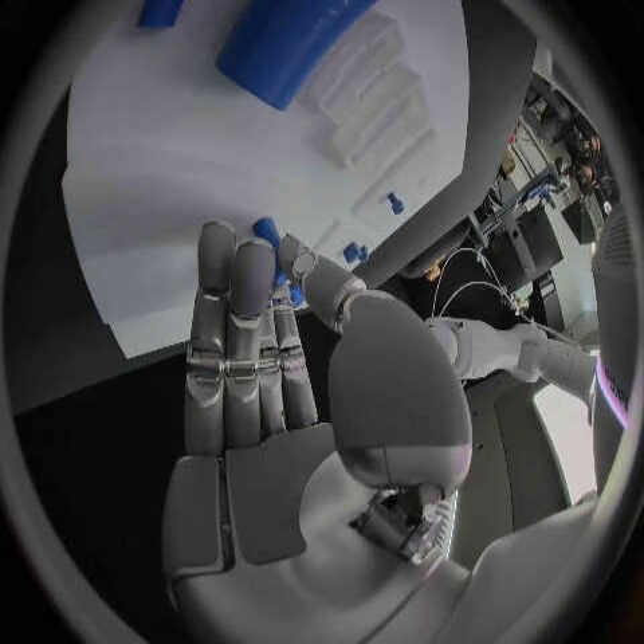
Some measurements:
The point at (x=305, y=118) has a depth from the camera of 7.8 cm.
Measured point to point, the point at (x=305, y=118) and the point at (x=434, y=215) are 38.0 cm apart.
The point at (x=282, y=124) and the point at (x=274, y=196) are 4.6 cm apart.
Given the point at (x=434, y=215) and the point at (x=305, y=148), the farther one from the lens is the point at (x=434, y=215).
The real-world distance between the point at (x=305, y=148) and the point at (x=184, y=188) is approximately 7.5 cm.
